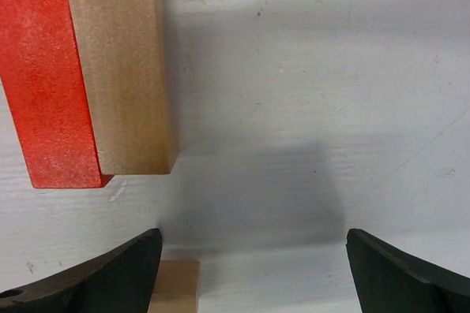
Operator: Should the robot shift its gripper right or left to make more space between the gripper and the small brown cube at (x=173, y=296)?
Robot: Right.
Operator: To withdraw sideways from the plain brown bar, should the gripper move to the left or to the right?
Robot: Right.
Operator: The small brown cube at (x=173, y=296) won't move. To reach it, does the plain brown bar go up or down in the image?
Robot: Down.
